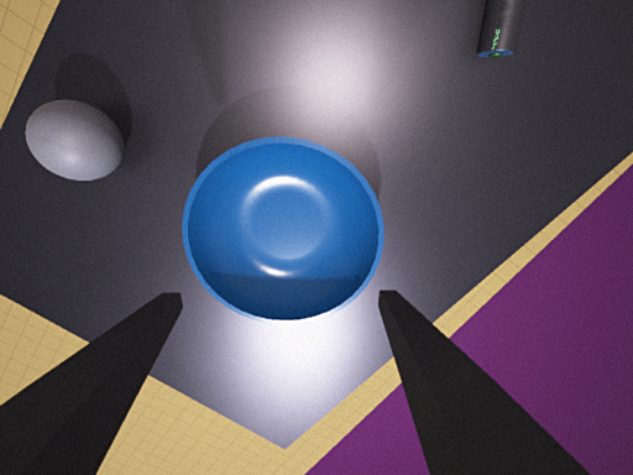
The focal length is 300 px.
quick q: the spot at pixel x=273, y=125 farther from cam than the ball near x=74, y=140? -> yes
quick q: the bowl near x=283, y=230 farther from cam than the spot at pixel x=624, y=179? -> no
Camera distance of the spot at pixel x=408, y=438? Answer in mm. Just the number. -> 1458
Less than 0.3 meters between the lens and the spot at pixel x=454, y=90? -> yes
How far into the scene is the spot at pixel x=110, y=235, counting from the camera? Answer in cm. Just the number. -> 19.8
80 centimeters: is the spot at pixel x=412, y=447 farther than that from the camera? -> yes
